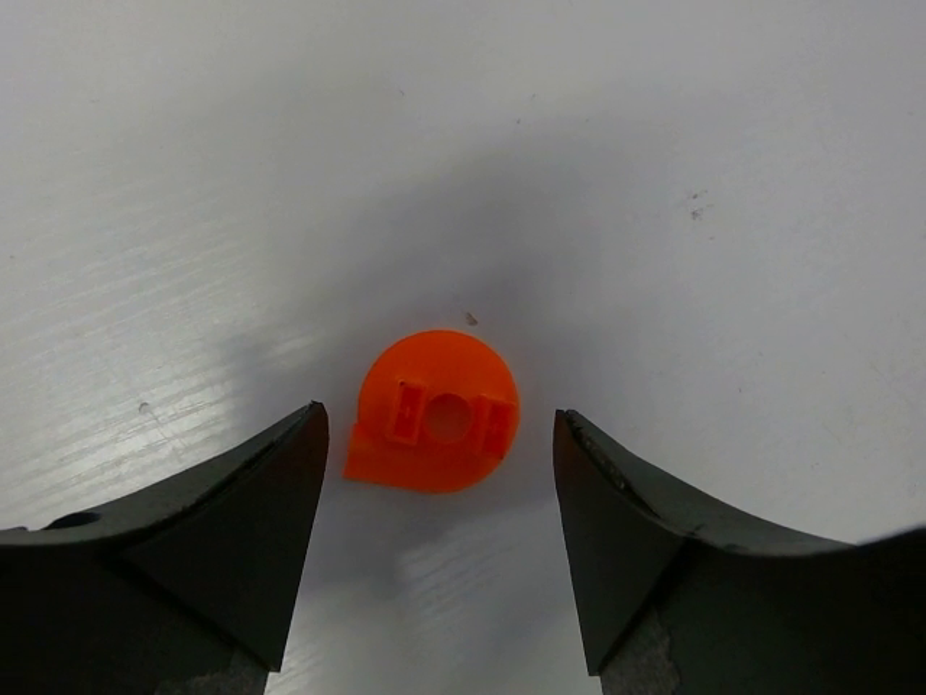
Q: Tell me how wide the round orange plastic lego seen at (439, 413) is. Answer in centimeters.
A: From the image, the width of the round orange plastic lego seen at (439, 413) is estimated at 4.5 cm.
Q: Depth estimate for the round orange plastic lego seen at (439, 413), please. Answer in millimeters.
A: The camera sees the round orange plastic lego seen at (439, 413) at a depth of 158 mm.
